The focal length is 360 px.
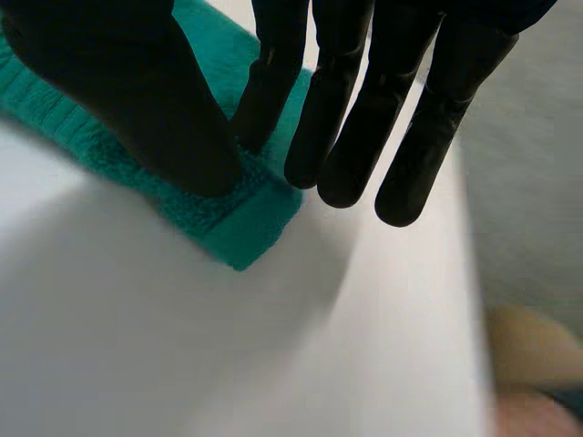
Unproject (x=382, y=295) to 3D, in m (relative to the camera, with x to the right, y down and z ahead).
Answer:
(0.043, 0.037, 0.165)

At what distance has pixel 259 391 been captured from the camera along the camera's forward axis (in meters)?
0.111

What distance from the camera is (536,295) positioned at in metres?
0.708

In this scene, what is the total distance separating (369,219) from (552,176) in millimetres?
569

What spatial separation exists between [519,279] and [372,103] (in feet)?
2.432

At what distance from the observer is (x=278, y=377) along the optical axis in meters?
0.117

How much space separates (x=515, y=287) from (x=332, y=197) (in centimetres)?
75.1

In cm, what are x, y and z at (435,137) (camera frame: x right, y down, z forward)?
(4.7, -2.5, 11.4)

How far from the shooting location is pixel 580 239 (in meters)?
0.619

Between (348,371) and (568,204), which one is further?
(568,204)

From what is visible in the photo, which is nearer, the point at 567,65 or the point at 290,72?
the point at 290,72

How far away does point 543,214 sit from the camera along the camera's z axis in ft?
2.053

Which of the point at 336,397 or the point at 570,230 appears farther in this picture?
the point at 570,230

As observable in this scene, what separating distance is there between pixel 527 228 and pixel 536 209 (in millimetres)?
39

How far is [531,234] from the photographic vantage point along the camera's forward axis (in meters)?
0.650

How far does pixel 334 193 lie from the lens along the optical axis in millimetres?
127

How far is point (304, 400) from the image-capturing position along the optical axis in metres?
0.119
